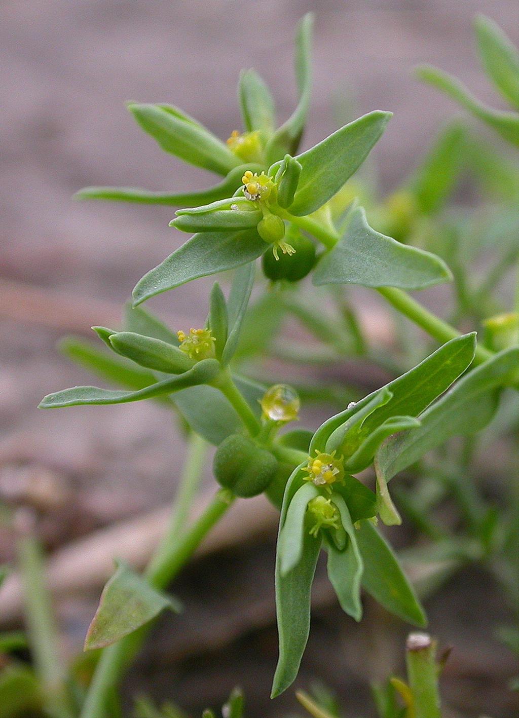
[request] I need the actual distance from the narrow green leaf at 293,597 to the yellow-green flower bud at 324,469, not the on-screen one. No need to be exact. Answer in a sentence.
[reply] Measured in 3D, the distance from the narrow green leaf at 293,597 to the yellow-green flower bud at 324,469 is 7 mm.
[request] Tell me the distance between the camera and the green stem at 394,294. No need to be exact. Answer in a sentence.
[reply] In this image, the depth of the green stem at 394,294 is roughly 76 mm.
